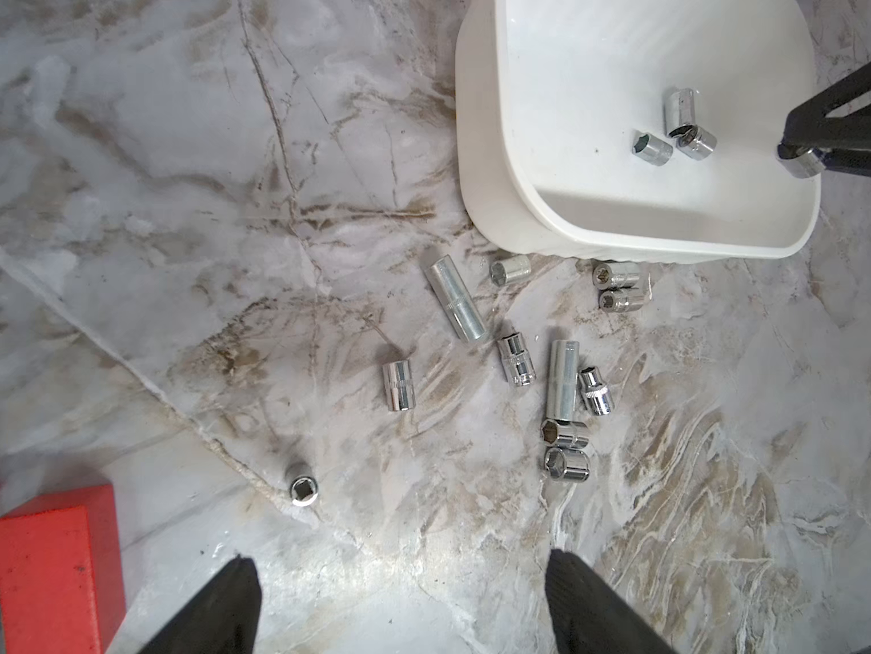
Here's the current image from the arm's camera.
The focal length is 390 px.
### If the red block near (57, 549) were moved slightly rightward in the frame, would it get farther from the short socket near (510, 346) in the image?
No

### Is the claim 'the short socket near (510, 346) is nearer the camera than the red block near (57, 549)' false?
Yes

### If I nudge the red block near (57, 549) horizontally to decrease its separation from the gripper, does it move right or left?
Right

